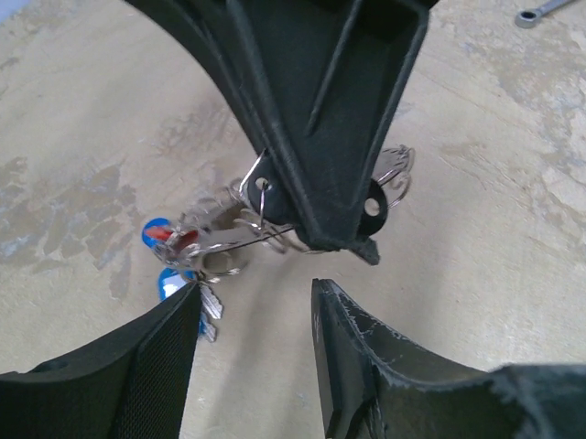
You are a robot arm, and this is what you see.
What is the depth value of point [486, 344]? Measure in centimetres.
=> 21.7
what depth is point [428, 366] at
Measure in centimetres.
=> 7.5
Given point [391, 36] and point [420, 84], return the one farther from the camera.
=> point [420, 84]
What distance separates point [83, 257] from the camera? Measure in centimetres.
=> 25.9
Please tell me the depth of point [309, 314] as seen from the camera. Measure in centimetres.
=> 23.1
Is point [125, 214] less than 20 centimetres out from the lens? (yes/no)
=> no
